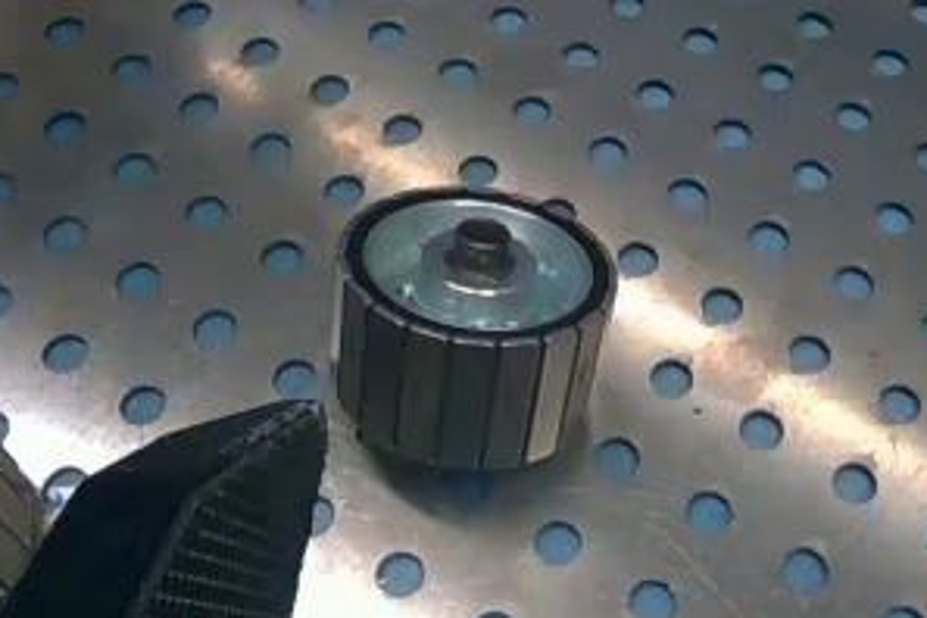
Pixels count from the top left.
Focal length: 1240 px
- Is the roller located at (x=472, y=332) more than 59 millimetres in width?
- no
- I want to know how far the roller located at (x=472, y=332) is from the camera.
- 161 millimetres
